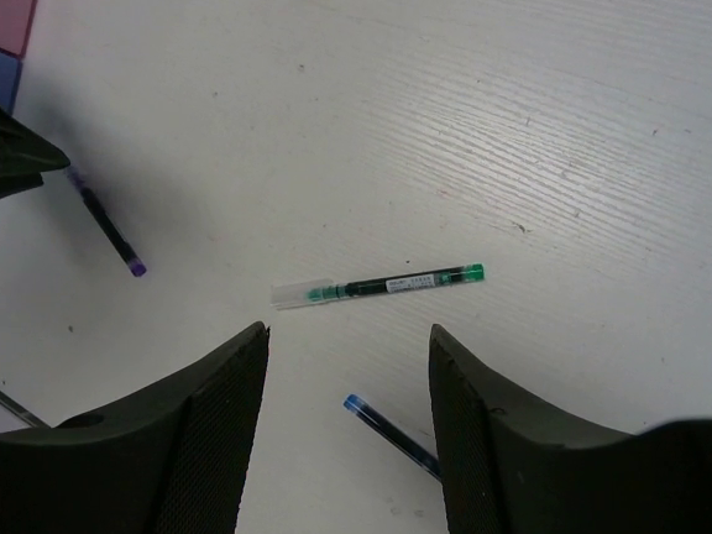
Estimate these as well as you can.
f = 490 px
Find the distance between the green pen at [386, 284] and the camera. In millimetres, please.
299 mm.
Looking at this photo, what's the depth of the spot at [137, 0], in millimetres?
376 mm.
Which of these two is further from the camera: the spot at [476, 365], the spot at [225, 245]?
The spot at [225, 245].
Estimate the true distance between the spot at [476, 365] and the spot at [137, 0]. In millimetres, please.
400 mm.
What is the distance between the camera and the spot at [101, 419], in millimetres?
77 mm.
